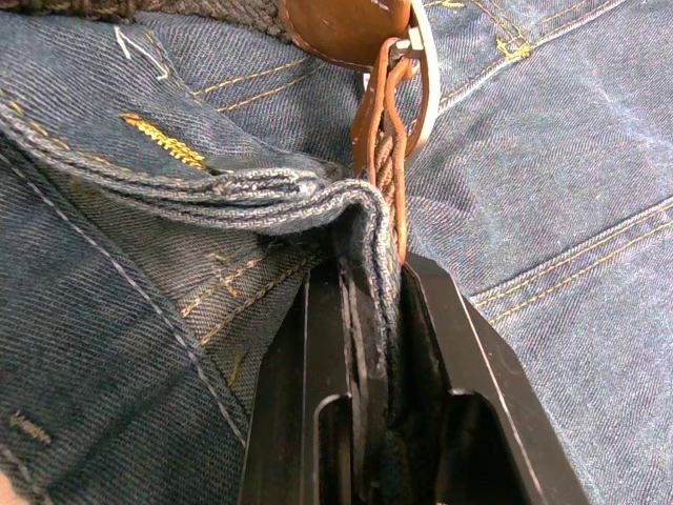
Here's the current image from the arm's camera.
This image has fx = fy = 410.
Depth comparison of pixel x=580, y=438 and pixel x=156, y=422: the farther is pixel x=580, y=438.
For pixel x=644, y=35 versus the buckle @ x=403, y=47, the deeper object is pixel x=644, y=35.
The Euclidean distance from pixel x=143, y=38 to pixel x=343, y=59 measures 0.05 m.
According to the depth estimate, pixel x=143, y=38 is 0.10 m from the camera.
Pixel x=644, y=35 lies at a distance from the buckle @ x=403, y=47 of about 0.16 m.
